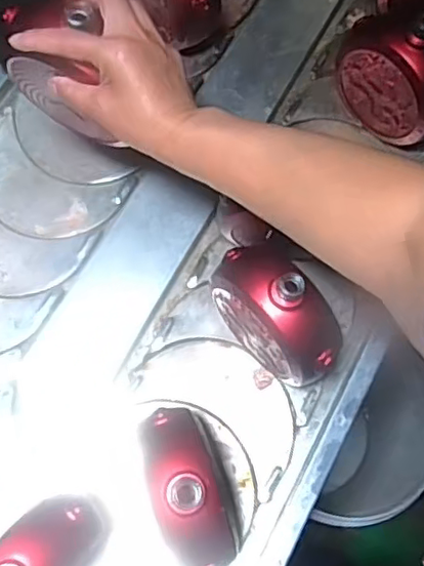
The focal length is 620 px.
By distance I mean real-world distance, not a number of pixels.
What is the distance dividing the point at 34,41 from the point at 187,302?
30.8 centimetres

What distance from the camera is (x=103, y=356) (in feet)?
2.154

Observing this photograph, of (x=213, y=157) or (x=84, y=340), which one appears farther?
(x=84, y=340)

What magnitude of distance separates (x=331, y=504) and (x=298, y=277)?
36.16 inches

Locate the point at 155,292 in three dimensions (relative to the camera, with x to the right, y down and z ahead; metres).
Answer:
(-0.061, 0.010, 0.658)

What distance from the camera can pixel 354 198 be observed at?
0.359m

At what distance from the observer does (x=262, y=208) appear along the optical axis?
0.414m

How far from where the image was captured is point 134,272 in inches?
26.03

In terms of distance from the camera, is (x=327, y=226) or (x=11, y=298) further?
(x=11, y=298)

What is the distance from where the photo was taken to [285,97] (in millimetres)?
739

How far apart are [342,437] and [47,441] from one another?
303 millimetres

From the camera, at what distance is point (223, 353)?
0.655 meters

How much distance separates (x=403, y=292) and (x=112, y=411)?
0.400 metres

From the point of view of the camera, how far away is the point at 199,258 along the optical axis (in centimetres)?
68.2

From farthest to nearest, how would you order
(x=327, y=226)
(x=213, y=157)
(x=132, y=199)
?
(x=132, y=199), (x=213, y=157), (x=327, y=226)

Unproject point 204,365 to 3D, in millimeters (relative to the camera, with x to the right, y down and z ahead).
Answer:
(-8, 88, 657)

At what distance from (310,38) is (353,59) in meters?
0.119

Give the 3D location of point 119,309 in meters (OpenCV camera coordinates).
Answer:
(-0.099, 0.028, 0.659)

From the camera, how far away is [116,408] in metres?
0.655

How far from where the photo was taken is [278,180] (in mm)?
400

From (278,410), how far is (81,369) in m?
0.211

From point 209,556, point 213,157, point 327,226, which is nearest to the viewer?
point 327,226

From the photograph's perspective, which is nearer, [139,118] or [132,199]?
[139,118]
